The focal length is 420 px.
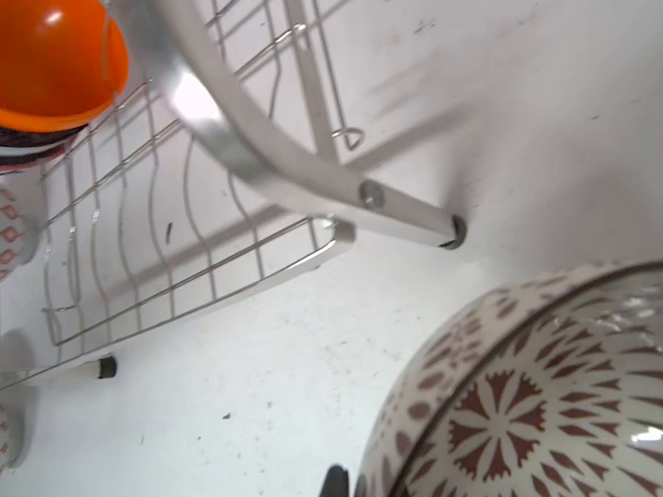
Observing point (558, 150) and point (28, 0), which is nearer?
point (558, 150)

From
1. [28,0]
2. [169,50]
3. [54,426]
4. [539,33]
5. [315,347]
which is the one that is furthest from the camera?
[54,426]

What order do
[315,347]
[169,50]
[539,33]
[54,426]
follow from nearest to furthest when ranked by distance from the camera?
[169,50] → [539,33] → [315,347] → [54,426]

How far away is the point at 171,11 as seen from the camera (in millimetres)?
86

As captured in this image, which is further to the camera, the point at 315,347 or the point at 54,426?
the point at 54,426

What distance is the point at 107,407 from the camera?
0.365 metres

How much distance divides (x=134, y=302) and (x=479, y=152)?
0.953 ft

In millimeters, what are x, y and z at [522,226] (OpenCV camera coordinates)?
(84, -9, 178)

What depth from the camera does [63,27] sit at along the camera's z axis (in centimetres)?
28.9

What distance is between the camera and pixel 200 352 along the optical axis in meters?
0.300

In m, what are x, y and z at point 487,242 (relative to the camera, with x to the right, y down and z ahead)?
(0.072, -0.002, 0.187)

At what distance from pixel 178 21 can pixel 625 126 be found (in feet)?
0.535

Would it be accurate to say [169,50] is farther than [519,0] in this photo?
No

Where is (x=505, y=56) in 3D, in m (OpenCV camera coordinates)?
(0.081, -0.083, 0.187)

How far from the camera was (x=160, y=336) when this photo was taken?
0.328 metres

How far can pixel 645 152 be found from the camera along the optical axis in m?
0.153

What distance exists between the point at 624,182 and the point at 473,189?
0.196 feet

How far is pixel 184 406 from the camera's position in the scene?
1.006 ft

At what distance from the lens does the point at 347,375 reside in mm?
227

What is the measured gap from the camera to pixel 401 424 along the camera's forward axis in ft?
0.232

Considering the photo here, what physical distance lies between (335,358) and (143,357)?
0.183 metres

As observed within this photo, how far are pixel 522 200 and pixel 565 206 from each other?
17 millimetres

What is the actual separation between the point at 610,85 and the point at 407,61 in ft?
0.314
